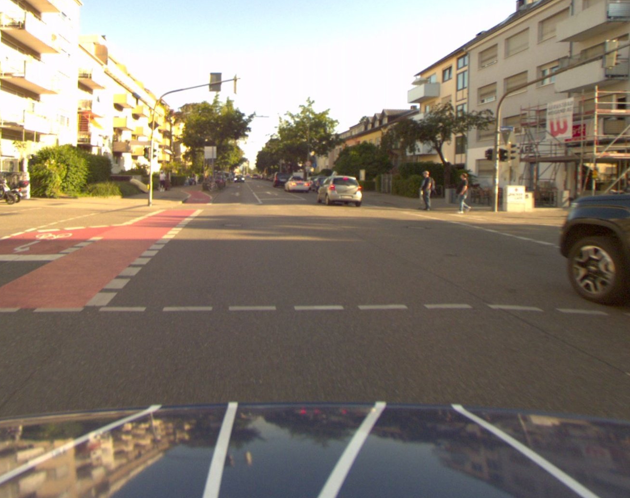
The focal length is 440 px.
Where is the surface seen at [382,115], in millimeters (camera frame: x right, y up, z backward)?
(8656, 18309, -60502)

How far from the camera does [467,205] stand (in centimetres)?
2128

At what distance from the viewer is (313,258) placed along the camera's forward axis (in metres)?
8.13

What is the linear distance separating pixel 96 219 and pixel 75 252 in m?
6.20

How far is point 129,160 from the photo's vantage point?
2023 inches

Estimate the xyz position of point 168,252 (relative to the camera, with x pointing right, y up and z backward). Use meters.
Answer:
(-2.97, -0.08, -8.41)

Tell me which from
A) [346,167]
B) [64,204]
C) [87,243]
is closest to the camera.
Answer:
[87,243]

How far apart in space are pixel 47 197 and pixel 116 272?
18415 mm

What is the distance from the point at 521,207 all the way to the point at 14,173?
25149mm

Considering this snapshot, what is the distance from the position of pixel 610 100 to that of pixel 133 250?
85.0ft

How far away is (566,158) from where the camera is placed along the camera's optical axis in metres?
24.3

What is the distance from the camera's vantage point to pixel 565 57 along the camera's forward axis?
25762 mm

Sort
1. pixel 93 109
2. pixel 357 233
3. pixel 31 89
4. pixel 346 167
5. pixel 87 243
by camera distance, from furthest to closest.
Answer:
pixel 346 167 > pixel 93 109 > pixel 31 89 > pixel 357 233 > pixel 87 243

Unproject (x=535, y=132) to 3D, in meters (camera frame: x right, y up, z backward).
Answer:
(13.57, 7.60, -30.08)

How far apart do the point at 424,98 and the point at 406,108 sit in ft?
48.5

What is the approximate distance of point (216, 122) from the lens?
4188 centimetres

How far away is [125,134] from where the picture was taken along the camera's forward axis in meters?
48.8

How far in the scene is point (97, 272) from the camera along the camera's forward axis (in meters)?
6.63

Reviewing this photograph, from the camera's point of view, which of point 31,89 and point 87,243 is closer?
point 87,243

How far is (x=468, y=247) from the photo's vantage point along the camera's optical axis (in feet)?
33.9

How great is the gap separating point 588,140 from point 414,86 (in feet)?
71.2

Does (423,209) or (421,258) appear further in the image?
(423,209)

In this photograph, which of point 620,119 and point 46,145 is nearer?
point 620,119
